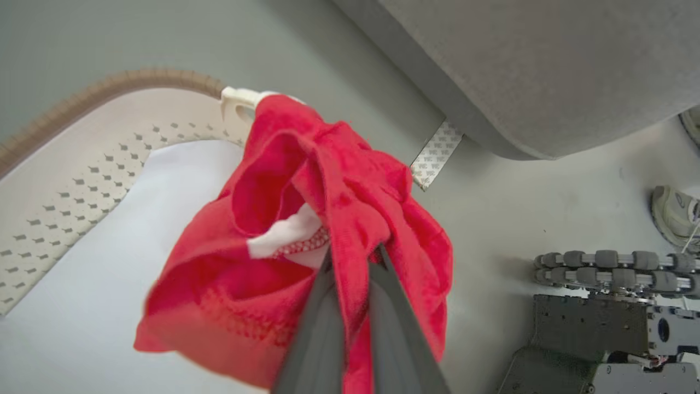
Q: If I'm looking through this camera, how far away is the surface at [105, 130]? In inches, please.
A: 6.9 in
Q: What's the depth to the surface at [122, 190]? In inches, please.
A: 8.7 in
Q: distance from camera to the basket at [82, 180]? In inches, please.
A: 7.3 in
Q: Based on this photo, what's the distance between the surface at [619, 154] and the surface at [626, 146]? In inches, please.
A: 1.5 in
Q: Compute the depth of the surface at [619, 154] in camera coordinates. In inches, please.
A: 22.1 in
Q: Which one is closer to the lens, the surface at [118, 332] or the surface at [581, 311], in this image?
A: The surface at [118, 332]
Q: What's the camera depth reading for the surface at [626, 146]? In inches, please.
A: 22.6 in
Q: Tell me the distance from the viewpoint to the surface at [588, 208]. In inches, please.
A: 19.7 in
